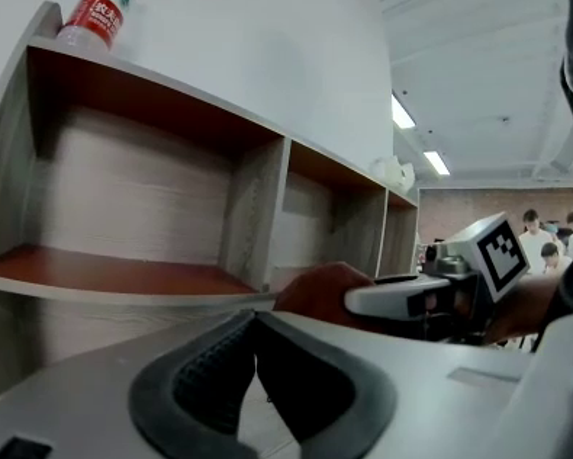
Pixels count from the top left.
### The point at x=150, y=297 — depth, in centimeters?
It's roughly 18 cm from the lens.

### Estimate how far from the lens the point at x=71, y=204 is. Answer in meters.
Estimated at 0.21 m.

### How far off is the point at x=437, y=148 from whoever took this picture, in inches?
Depth: 146 in.

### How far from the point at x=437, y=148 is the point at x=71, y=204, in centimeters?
Looks like 496 cm.

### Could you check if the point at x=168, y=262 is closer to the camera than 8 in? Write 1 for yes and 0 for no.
0

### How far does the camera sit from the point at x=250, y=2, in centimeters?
About 34 cm.

